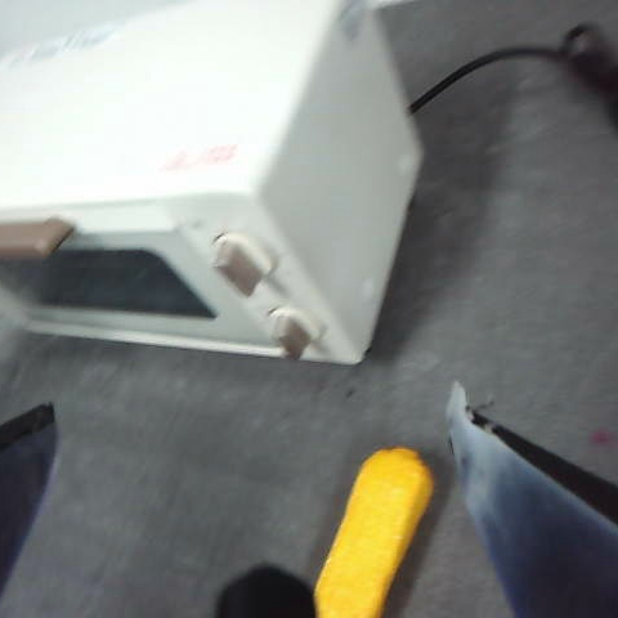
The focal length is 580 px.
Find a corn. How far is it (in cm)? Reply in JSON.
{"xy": [376, 534], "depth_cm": 32.7}
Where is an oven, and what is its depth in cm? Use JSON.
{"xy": [171, 180], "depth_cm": 30.8}
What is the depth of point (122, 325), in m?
0.501
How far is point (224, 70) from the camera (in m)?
0.351
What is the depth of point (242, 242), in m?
0.312
